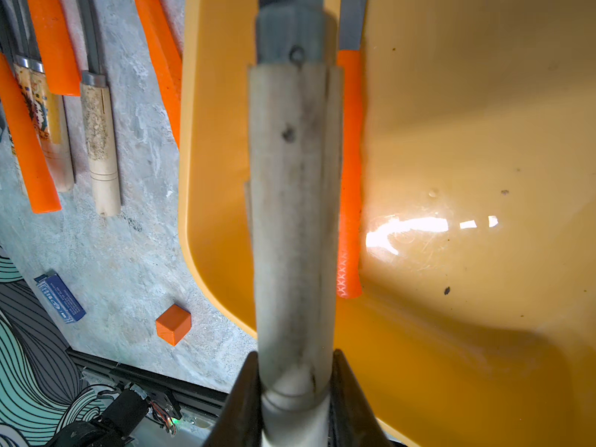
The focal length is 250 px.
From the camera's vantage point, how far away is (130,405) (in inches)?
18.35

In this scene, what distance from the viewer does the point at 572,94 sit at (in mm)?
112

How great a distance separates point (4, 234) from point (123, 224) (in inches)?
16.13

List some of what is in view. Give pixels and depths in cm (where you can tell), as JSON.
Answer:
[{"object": "yellow tray", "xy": [508, 116], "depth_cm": 12.2}, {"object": "wooden-handled sickle", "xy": [292, 216]}]

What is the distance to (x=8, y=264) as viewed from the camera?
56.0 cm

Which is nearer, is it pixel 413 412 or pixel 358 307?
pixel 413 412

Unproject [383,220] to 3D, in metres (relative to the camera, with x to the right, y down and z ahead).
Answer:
(0.056, -0.002, 0.165)

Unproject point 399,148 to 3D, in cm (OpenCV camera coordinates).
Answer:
(5.8, -4.0, 14.5)

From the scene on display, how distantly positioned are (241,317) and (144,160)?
0.183 m

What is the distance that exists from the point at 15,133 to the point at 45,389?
680 millimetres

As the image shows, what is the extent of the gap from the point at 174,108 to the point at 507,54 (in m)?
0.202

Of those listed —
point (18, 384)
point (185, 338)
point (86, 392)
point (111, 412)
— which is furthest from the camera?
point (86, 392)

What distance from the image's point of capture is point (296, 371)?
6.4 cm

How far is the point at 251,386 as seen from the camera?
69mm

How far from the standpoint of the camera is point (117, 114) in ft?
0.766

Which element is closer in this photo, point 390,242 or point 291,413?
point 291,413

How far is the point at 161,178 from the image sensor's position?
245 millimetres

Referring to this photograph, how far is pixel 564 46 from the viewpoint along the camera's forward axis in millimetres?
107
